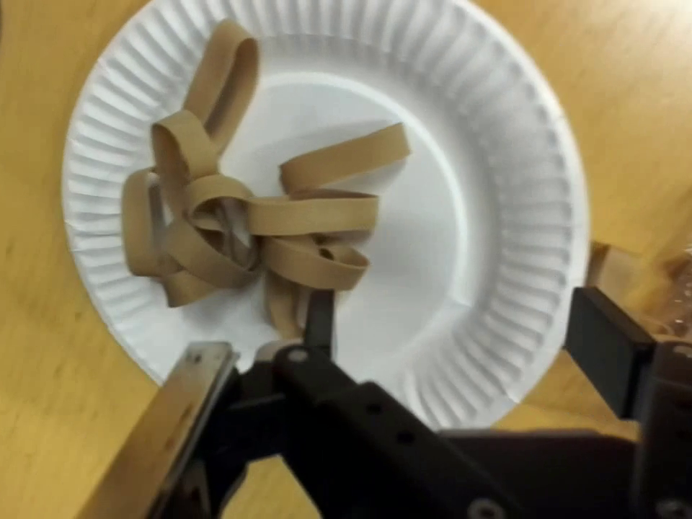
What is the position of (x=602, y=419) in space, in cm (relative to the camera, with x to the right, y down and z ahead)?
(13.2, 8.3, 26.7)

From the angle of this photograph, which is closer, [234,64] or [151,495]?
[151,495]

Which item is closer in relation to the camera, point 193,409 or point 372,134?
point 193,409

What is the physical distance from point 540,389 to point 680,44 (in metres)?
0.17

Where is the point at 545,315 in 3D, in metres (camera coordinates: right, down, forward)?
(0.082, 0.023, 0.215)

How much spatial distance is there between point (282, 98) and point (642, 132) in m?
0.15

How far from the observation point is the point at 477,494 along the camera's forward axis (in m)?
0.08

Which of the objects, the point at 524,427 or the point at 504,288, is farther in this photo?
the point at 524,427

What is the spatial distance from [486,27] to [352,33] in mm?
50

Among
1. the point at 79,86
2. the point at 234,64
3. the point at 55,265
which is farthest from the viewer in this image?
the point at 55,265

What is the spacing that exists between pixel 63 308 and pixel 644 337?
0.27 meters

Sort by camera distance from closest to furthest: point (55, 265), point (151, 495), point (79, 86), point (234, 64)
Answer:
point (151, 495), point (234, 64), point (79, 86), point (55, 265)

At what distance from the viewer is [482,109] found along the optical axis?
203mm

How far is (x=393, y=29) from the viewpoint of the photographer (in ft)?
0.65

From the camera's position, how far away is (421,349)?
0.25m

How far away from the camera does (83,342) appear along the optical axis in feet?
0.95

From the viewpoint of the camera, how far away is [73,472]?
32.3 centimetres

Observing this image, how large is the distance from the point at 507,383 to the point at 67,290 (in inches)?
8.78

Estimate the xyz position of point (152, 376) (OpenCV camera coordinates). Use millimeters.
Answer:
(-99, 60, 275)

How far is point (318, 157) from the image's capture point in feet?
0.70

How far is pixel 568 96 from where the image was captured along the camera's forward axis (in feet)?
0.71

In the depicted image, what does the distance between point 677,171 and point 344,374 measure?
0.609 ft

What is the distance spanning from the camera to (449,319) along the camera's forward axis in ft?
0.80
